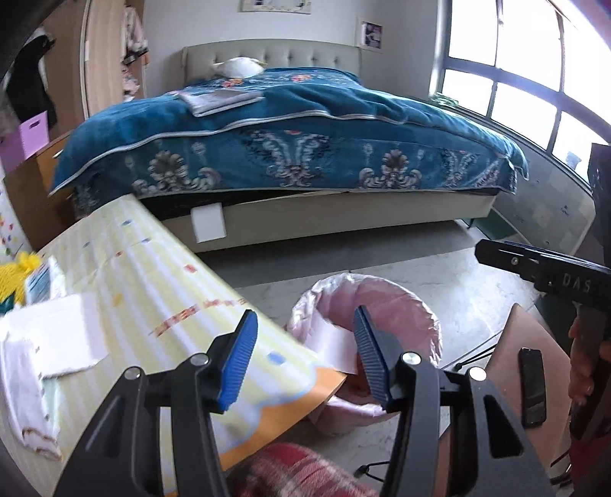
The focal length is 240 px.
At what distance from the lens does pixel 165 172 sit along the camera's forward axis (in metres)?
0.44

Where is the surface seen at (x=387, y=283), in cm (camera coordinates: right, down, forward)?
(15.7, 4.8, 42.8)

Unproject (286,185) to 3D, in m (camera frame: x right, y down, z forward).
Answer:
(-0.045, -0.177, 0.559)

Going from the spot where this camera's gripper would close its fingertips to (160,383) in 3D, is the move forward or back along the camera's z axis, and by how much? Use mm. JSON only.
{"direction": "back", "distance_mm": 67}

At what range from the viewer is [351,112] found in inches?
18.14

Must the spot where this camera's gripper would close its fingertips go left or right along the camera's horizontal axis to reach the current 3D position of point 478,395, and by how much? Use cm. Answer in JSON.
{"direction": "right", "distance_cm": 5.7}

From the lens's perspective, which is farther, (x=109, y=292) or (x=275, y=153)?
(x=275, y=153)

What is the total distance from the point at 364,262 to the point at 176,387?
2.749 ft

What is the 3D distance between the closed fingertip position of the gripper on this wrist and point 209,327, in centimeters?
10.3

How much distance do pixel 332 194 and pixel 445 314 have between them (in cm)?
55.3

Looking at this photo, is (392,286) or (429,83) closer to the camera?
(392,286)

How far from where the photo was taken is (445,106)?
1519 mm

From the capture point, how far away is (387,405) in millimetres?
61

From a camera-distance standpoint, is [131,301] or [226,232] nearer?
[131,301]

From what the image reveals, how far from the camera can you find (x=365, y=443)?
1.359ft

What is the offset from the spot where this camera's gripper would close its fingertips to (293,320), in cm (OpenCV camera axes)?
(-1.7, 6.3, 23.0)

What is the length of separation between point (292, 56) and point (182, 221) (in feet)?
7.01

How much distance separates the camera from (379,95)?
47.6cm

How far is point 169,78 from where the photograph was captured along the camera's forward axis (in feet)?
4.88

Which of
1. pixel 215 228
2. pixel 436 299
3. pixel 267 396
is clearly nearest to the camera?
pixel 267 396

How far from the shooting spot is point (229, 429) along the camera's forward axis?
0.411ft

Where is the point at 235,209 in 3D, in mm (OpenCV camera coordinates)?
(-181, -127, 588)

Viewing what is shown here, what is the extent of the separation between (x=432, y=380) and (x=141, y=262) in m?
0.29

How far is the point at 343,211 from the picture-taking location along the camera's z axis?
0.70 metres

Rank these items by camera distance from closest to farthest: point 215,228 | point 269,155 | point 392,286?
point 392,286, point 269,155, point 215,228

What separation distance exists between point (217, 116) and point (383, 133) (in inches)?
15.68

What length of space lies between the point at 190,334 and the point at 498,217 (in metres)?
1.90
